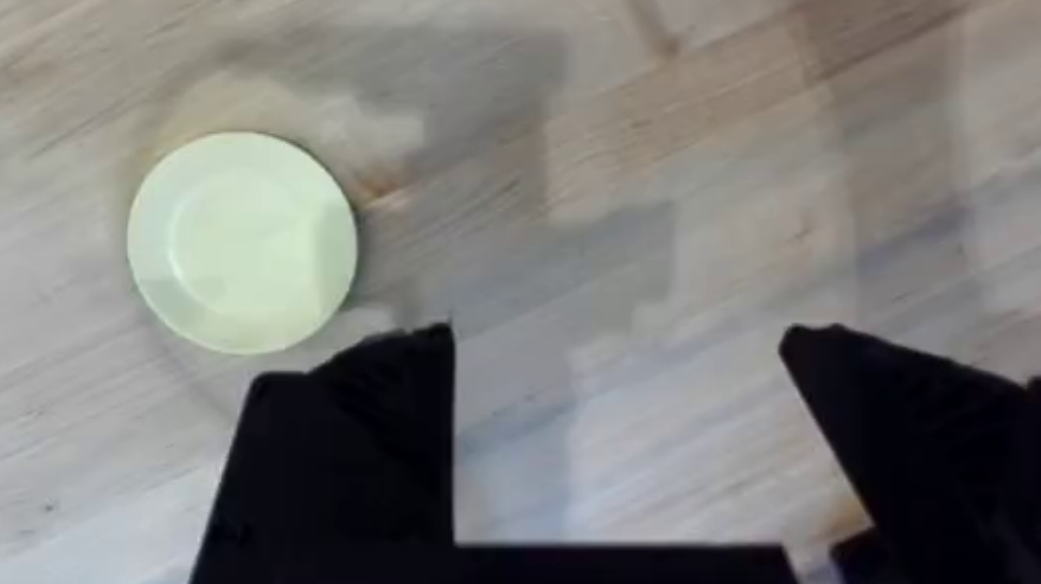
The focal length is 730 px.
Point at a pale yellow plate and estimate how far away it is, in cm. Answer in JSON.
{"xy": [242, 220], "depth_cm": 37.4}
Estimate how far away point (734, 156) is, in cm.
40.1
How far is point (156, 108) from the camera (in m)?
0.36
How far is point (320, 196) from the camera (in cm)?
37.3
